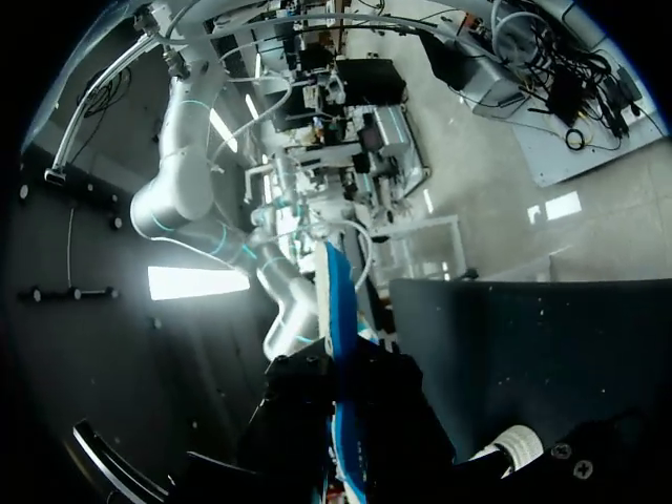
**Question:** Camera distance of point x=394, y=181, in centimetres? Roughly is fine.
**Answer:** 217 cm or so.

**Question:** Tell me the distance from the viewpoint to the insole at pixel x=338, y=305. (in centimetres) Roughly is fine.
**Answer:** The depth is 9 cm.

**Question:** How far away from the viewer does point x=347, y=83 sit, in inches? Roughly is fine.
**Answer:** Maybe 55 in.

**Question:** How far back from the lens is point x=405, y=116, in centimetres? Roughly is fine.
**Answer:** Maybe 159 cm.

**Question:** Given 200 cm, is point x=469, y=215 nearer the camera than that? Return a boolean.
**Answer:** True

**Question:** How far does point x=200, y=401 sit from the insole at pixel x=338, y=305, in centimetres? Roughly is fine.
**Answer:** approx 366 cm

